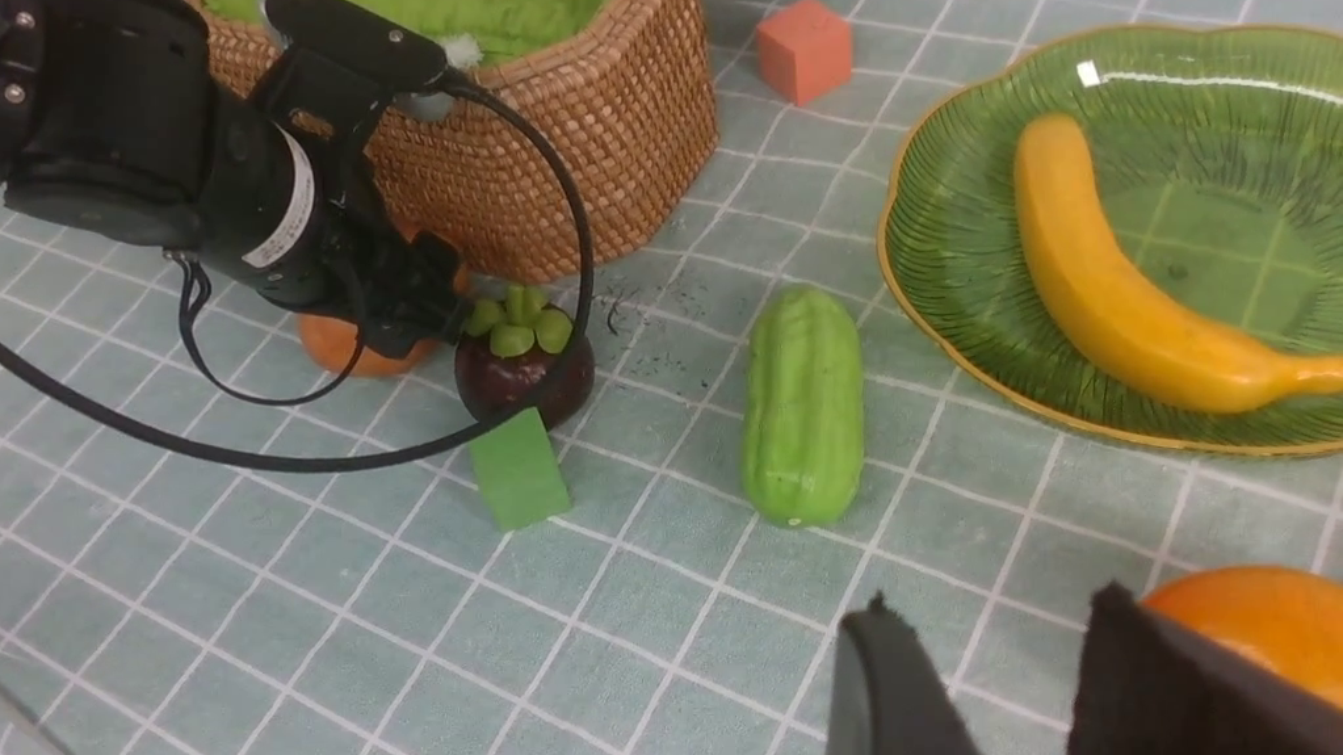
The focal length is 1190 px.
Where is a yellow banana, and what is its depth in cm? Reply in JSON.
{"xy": [1166, 348], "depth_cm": 46.1}
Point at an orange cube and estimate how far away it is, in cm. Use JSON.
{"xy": [804, 37], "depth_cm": 64.4}
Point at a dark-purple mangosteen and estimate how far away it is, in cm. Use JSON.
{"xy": [519, 332], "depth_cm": 52.7}
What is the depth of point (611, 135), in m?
0.559
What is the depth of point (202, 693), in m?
0.519
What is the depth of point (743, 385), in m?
0.551
